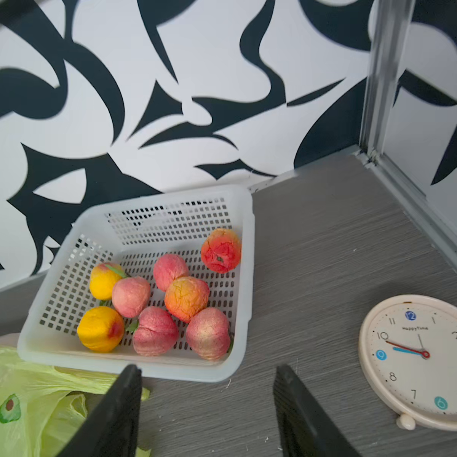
axial distance tip to the pink peaches:
0.179 m
the pink peaches offset left or right of the fingertips:
Left: 0.013 m
end effector advance needed to reach the white perforated plastic basket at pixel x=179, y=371:
0.120 m
